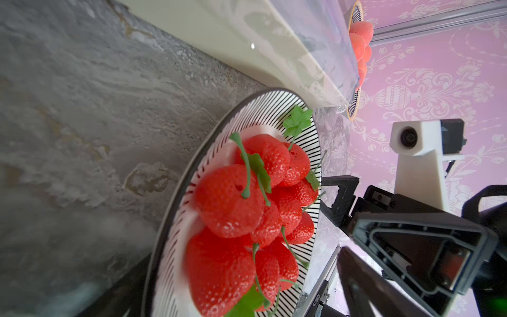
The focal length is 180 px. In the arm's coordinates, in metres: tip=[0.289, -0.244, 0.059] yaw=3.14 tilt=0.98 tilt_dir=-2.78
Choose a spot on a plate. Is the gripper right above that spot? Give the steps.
Plate: pixel (259, 115)
Going straight down, the gripper lands at: (251, 256)
Offset right in the picture ≈ 0.039 m
Offset up in the picture ≈ 0.071 m
Picture right, in the arm's axes = (cos(yaw), sin(yaw)) = (cos(3.14), sin(3.14)) = (-1.000, 0.002)
Picture up, in the arm's axes = (-sin(yaw), cos(yaw)) = (-0.002, -1.000)
Move = offset right · picture right + offset up · picture up = 0.039 · (-1.000, 0.002) + 0.071 · (-0.002, -1.000) = (-0.039, -0.071) m
New position = tip + move = (0.289, -0.244) + (-0.039, -0.071) = (0.250, -0.315) m
Length of the move = √((-0.039)² + (-0.071)²) = 0.081 m
Lined up (within 0.02 m)? 0.081 ≥ 0.02, so no
